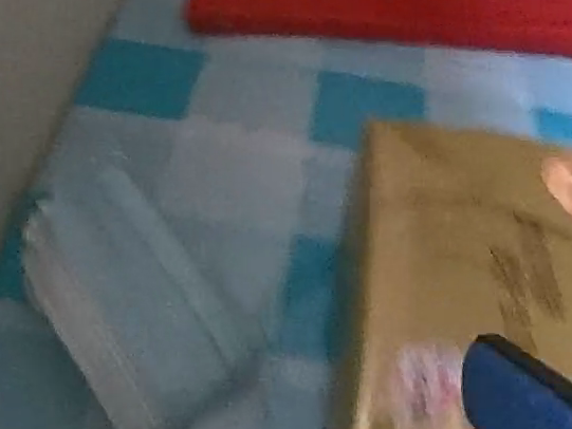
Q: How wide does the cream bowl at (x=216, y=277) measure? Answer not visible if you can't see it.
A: not visible
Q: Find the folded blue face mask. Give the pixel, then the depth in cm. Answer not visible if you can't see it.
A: (x=135, y=308), 24.8 centimetres
